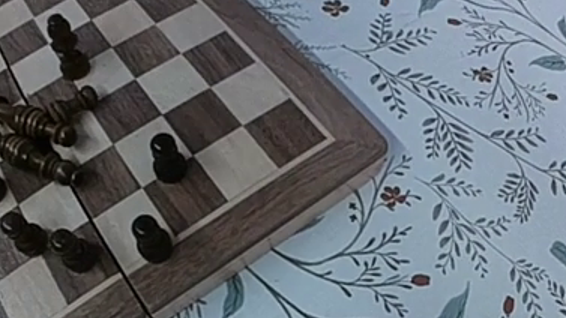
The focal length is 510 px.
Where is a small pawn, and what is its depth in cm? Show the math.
Location: (155, 245)
Opposite edges: (145, 215), (160, 261)
Span in pixels = √((160 − 145)² + (261 − 215)²) = 48 px
Physical span ≈ 2.1 cm
Depth = focal length × physical span ÷ span in pixels = 510 × 2.1 ÷ 48 = 22.3 cm
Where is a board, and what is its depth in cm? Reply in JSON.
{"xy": [189, 65], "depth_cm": 27.2}
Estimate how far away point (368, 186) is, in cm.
27.0
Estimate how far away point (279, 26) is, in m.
0.32
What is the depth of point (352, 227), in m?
0.26
